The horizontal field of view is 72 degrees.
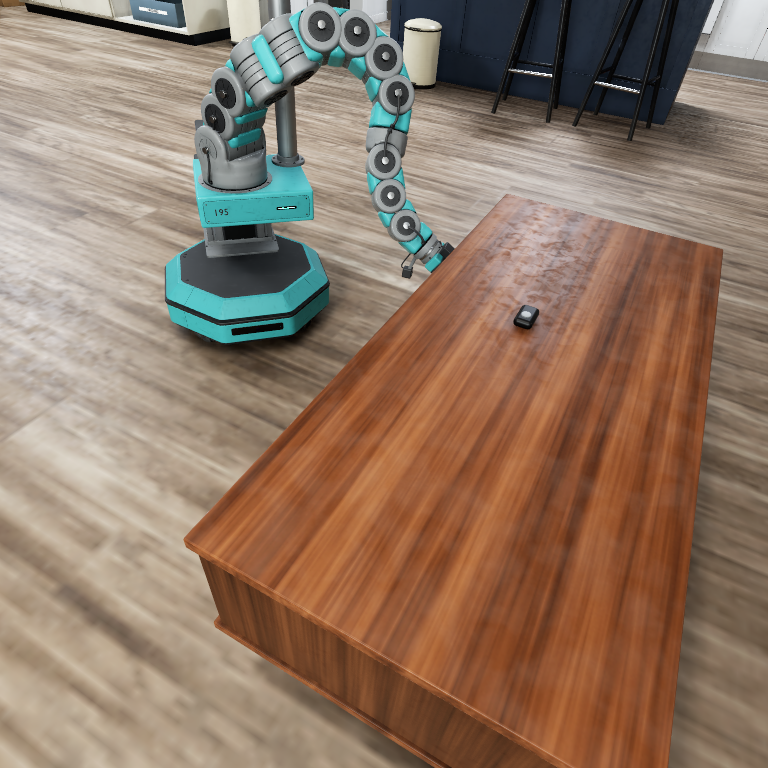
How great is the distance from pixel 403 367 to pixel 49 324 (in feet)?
4.040

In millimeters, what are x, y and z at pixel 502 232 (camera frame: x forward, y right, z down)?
(1229, 274, -350)

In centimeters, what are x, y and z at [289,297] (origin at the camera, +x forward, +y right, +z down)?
(146.8, -26.1, -23.9)

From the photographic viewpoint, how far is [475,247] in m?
1.168

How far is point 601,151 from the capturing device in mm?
2960

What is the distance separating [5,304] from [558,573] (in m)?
1.737

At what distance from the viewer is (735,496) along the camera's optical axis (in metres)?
1.233

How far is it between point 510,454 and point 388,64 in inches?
33.88

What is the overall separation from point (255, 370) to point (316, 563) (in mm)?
932

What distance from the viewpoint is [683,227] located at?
7.521 ft

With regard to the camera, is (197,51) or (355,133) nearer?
(355,133)

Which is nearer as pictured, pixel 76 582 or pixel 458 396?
pixel 458 396

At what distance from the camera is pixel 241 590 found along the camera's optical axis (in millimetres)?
636

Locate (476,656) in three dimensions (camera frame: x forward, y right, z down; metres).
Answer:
(0.534, 0.093, 0.274)

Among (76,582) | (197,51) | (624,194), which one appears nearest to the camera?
(76,582)

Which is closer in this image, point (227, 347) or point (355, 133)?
point (227, 347)

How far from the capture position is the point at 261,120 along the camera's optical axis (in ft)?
4.114

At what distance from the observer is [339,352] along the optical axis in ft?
5.030

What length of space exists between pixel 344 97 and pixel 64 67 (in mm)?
1917

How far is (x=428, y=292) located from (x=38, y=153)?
240.1cm

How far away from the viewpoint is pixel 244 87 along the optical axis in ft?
3.692

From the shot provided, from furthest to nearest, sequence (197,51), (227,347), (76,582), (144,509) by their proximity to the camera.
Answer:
1. (197,51)
2. (227,347)
3. (144,509)
4. (76,582)

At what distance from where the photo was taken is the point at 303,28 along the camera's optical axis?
3.459 ft
